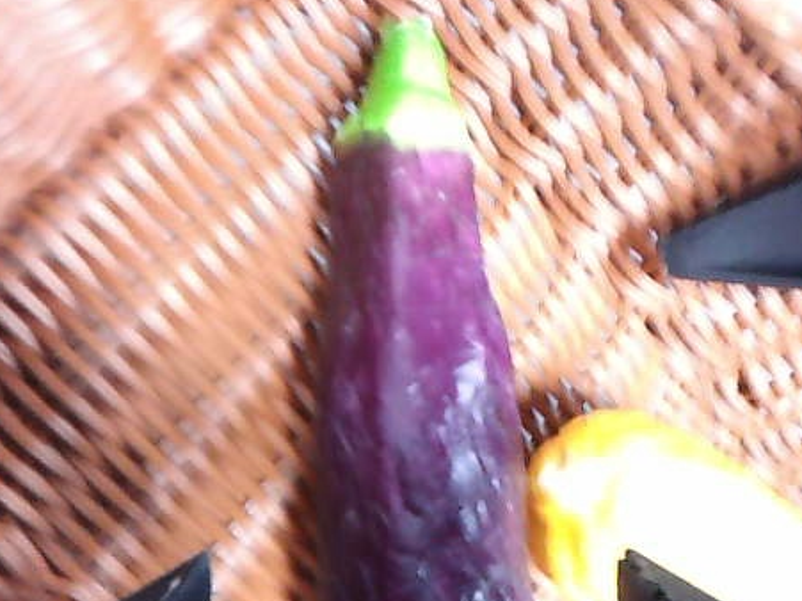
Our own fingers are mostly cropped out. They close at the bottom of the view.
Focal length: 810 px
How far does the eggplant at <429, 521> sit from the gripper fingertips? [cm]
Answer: 2.2 cm
